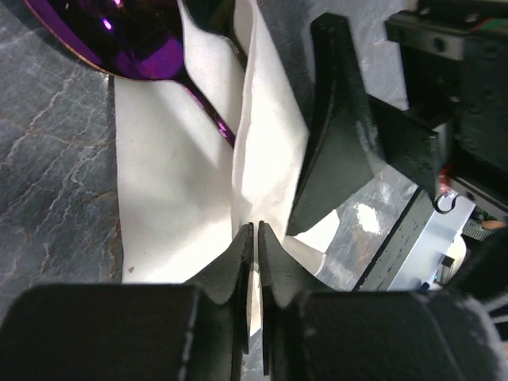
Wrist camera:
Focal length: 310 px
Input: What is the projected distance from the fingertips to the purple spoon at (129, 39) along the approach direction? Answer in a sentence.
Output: Depth-wise, along the approach, the purple spoon at (129, 39) lies in front of the fingers by 1.9 centimetres.
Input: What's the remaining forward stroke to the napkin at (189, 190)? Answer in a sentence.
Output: The napkin at (189, 190) lies ahead of the gripper tips, along the gripper axis, by 0.9 centimetres.
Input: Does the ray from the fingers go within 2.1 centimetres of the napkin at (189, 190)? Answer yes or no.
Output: No.
